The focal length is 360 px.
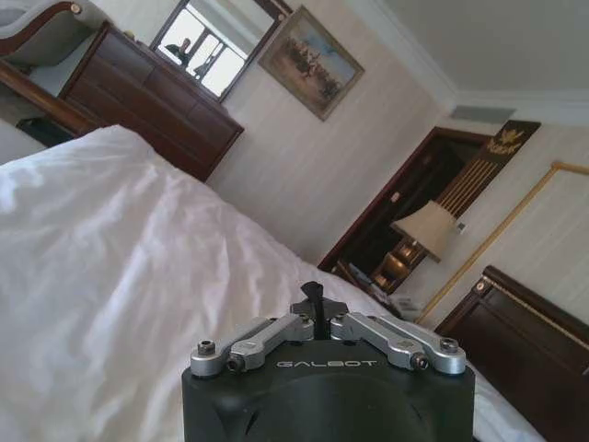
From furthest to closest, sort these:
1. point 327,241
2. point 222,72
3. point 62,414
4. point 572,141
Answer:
point 327,241, point 222,72, point 572,141, point 62,414

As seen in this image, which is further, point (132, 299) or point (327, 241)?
point (327, 241)

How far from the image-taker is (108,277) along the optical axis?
0.557 meters

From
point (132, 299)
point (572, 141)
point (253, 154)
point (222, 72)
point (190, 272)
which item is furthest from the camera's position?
point (253, 154)

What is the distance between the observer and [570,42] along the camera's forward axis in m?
2.161

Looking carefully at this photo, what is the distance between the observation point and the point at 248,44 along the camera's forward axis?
119.73 inches

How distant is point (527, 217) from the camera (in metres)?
2.273

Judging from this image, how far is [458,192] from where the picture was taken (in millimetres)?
2862

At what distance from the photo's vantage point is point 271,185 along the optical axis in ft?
11.629

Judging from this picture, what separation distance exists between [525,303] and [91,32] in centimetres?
332.5

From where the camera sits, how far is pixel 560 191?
2196 millimetres

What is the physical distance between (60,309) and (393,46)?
3602 mm

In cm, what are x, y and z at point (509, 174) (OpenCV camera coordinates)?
(153.7, -37.1, 259.1)

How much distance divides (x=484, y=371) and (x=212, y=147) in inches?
92.59

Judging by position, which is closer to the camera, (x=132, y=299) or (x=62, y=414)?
(x=62, y=414)

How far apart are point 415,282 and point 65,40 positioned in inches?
118.02

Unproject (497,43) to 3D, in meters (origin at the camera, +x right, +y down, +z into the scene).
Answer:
(1.461, -1.321, 2.603)

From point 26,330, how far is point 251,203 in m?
3.190

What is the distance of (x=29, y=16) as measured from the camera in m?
2.101

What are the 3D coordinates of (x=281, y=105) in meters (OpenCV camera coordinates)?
(-0.132, -1.100, 3.307)

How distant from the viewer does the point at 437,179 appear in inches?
142.16

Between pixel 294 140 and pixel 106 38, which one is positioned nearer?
pixel 106 38

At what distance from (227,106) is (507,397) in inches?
114.10
